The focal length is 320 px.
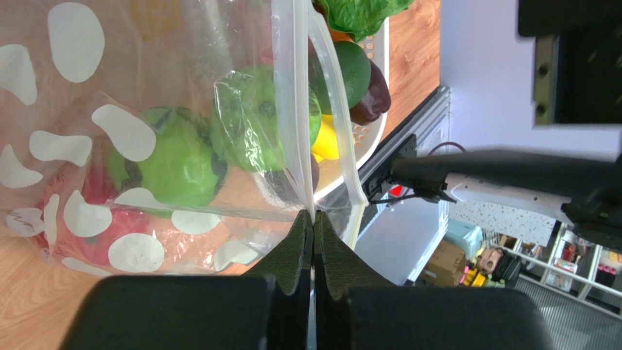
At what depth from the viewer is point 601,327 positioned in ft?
11.598

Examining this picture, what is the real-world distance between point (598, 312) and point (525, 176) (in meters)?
4.960

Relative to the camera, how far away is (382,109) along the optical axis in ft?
1.282

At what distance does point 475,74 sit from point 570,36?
67.8cm

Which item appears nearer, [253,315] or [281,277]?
[253,315]

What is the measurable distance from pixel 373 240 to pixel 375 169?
0.182 meters

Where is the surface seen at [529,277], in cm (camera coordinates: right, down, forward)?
(273.0, 126.5, 398.3)

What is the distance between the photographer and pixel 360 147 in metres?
0.447

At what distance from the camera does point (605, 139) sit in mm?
672

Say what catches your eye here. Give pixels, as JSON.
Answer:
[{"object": "zipper", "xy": [295, 110]}]

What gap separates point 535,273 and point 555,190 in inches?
185.31

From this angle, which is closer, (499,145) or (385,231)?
(385,231)

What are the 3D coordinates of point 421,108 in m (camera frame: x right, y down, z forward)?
(0.254, -0.166, 0.753)

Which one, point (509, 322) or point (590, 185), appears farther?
point (590, 185)

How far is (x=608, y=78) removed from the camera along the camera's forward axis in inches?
5.61

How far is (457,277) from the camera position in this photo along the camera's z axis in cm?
324.9

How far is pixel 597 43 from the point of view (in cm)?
14.3

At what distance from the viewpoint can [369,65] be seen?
1.060 ft
